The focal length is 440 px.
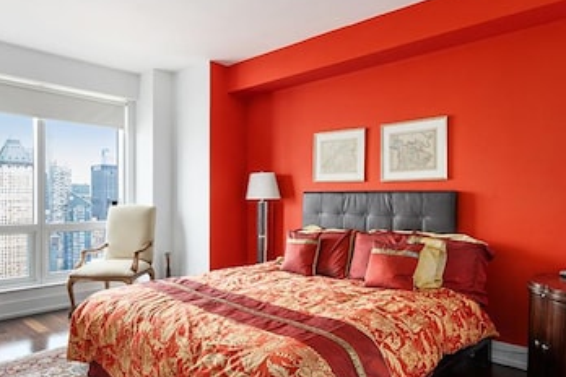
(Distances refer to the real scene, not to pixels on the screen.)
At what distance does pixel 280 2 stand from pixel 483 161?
198 centimetres

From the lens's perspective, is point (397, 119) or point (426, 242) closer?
point (426, 242)

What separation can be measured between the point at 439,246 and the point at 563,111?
1244 millimetres

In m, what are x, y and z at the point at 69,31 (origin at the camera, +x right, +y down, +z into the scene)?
(-1.96, -1.44, 4.08)

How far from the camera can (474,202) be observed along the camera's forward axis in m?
3.48

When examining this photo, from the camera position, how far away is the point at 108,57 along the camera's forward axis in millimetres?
4865

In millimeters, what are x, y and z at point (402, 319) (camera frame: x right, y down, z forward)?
(638, 701, 2367)

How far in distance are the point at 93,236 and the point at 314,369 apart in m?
4.31

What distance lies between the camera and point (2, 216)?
4.61 m

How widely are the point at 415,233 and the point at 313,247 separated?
819mm

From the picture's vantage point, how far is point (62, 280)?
4968 millimetres

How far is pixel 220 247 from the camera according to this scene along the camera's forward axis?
4924 millimetres

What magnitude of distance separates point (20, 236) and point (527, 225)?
4.85m

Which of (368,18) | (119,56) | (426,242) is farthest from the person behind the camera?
(119,56)

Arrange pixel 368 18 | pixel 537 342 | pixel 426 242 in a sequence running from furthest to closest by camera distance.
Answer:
pixel 368 18 → pixel 426 242 → pixel 537 342

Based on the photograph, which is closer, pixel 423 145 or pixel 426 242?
pixel 426 242

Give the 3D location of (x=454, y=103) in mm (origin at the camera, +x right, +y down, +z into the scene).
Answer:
(1375, -683, 3579)

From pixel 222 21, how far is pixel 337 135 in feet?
4.88

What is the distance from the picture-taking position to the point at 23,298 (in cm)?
461

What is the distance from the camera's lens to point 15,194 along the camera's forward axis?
15.4ft

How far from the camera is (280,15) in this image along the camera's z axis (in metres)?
3.65

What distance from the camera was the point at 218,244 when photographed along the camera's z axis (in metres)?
4.90

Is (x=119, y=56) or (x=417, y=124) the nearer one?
(x=417, y=124)
